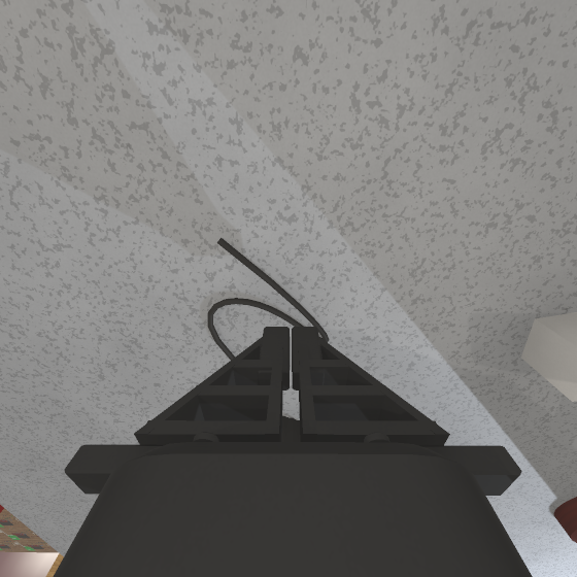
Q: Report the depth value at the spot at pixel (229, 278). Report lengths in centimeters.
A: 11.1
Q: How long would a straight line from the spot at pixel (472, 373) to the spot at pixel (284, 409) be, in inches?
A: 4.7
